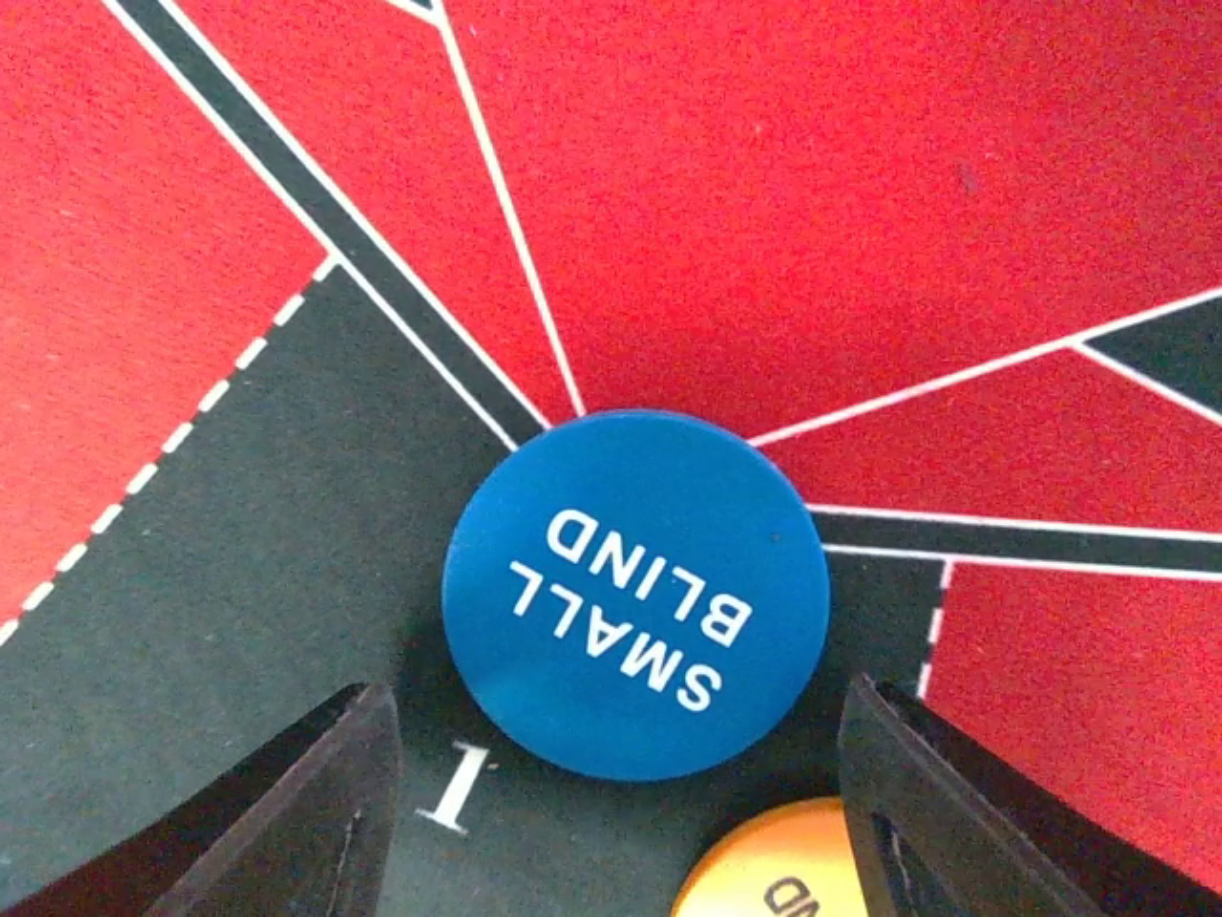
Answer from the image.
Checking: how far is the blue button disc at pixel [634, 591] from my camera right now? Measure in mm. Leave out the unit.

93

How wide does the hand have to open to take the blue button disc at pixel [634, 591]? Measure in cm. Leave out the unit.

4.8

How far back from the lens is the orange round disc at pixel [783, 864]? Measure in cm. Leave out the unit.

9.9

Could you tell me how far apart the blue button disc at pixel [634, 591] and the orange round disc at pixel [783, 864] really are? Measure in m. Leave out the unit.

0.043

